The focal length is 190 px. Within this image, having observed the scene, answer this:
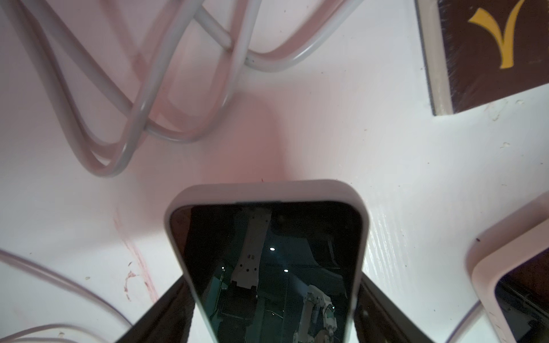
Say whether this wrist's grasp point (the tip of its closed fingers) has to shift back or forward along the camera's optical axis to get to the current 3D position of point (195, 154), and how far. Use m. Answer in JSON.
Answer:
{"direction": "forward", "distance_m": 0.020}

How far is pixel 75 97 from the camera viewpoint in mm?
109

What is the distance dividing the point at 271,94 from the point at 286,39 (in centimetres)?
2.8

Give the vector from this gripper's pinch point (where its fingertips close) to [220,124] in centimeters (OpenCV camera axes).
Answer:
(-3.0, -7.5, 1.8)

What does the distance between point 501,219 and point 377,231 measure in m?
0.082

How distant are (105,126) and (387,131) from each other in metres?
0.166

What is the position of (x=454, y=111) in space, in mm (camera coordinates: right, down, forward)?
(96, -29, 101)

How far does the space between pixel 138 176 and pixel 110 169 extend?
0.018m

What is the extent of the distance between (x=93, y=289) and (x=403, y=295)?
212 millimetres

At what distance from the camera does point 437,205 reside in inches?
4.87

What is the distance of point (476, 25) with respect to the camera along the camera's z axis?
95mm

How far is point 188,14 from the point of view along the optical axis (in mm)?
94

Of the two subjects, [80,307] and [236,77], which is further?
[80,307]

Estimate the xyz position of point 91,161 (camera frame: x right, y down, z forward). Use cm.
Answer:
(-10.7, -0.5, 11.3)

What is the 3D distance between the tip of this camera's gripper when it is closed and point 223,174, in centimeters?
6.1

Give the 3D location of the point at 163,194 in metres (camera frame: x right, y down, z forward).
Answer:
(-0.068, 0.014, 0.119)

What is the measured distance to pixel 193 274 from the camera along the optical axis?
0.253 ft

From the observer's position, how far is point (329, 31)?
0.102m

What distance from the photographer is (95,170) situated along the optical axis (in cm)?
10.9

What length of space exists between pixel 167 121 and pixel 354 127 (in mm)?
109

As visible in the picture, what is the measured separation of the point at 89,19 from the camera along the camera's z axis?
0.338 feet

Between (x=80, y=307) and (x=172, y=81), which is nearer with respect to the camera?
(x=172, y=81)

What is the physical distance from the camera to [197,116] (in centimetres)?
11.1

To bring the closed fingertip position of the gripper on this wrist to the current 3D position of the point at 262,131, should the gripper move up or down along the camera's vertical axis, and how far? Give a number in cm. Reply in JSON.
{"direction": "up", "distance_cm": 7.2}

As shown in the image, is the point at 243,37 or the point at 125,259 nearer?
the point at 243,37
